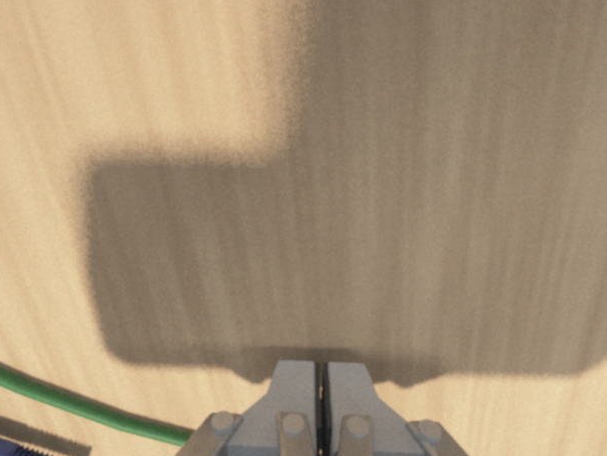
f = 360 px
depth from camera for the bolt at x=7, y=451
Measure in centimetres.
11.1 cm
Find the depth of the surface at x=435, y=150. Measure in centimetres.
8.2 cm
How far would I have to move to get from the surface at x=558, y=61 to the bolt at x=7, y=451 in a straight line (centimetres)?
18.1 cm
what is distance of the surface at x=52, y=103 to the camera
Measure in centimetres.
7.8 cm
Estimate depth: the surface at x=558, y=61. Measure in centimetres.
7.5 cm
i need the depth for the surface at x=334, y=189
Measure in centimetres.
8.6 cm
